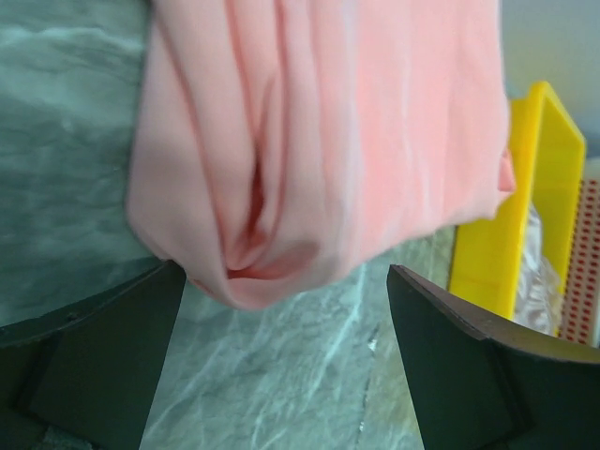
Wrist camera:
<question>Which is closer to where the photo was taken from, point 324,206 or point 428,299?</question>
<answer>point 428,299</answer>
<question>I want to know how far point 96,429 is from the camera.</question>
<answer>8.8 centimetres</answer>
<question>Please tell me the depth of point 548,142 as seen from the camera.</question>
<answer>44.7 centimetres</answer>
